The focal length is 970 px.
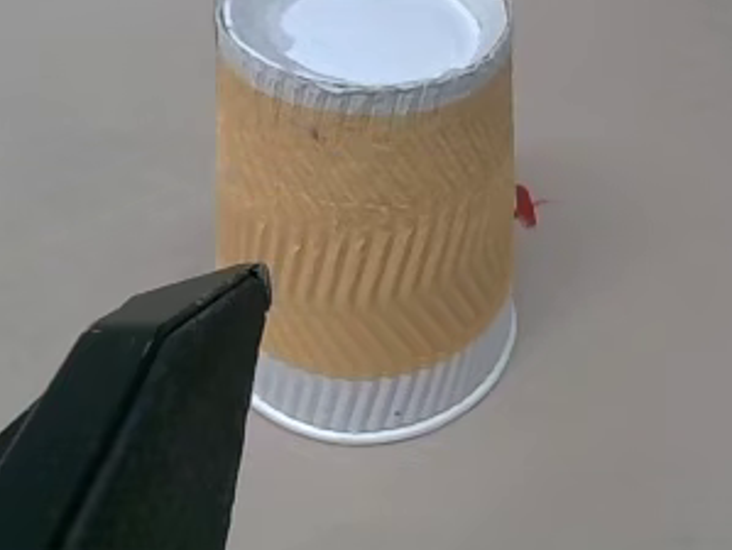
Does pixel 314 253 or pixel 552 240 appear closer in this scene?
pixel 314 253

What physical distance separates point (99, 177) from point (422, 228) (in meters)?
0.115

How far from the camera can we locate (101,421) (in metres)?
0.071

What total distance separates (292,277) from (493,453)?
57mm

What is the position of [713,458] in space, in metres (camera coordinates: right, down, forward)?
(0.073, 0.039, 0.198)

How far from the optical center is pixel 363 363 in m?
0.191

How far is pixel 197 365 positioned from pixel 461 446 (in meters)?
0.125

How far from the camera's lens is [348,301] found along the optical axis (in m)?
0.180

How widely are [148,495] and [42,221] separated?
0.185 m

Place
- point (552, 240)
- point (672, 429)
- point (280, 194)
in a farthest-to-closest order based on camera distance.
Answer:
point (552, 240) > point (672, 429) > point (280, 194)

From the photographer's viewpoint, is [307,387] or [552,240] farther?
[552,240]

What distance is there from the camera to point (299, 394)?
7.91 inches

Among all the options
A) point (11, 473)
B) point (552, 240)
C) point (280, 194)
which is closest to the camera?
point (11, 473)

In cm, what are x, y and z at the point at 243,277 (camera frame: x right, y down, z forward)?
(-1.2, 0.0, 10.0)

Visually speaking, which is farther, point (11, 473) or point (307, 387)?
point (307, 387)

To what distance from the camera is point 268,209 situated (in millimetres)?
175

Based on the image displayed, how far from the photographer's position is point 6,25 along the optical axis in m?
0.303

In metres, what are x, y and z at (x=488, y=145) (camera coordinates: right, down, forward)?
(0.022, -0.023, 0.173)

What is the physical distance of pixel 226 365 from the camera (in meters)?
0.092

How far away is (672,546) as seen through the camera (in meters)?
0.184

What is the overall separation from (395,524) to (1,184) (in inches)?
5.35

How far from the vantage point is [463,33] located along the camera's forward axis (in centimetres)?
16.6

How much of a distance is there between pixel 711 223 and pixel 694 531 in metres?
0.093
